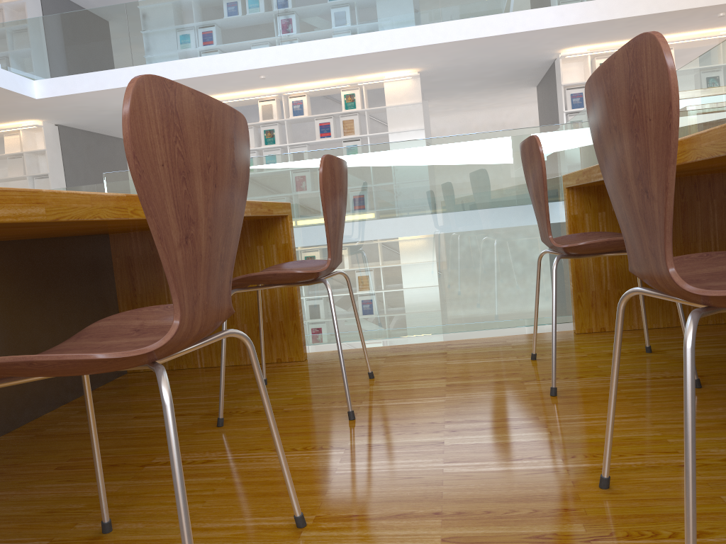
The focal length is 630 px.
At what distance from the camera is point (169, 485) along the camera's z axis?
132cm

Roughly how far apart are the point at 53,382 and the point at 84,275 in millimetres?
411

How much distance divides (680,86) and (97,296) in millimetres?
2909

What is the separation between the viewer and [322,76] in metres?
7.82

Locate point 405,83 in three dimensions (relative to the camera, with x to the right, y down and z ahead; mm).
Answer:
(544, -2426, 8104)

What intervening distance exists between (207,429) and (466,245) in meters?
1.24

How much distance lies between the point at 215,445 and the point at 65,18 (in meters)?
7.60

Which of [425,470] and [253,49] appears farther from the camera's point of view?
[253,49]

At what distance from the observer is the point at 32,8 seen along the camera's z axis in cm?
885

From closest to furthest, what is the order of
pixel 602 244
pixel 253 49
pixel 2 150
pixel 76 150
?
1. pixel 602 244
2. pixel 253 49
3. pixel 76 150
4. pixel 2 150

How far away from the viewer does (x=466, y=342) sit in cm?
244

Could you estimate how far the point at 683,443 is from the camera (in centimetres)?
127

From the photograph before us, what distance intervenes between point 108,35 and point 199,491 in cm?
749

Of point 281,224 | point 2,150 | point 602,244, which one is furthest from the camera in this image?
point 2,150

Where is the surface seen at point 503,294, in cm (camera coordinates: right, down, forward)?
(55, 9, 246)

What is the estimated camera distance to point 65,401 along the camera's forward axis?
6.89 feet

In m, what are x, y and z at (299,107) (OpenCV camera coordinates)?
(-0.84, -2.18, 8.31)

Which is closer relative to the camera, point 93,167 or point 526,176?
point 526,176

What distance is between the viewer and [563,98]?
7.85m

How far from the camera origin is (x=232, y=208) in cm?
90

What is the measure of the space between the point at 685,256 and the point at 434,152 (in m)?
1.47

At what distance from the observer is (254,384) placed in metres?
2.11

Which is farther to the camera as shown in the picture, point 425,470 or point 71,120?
point 71,120
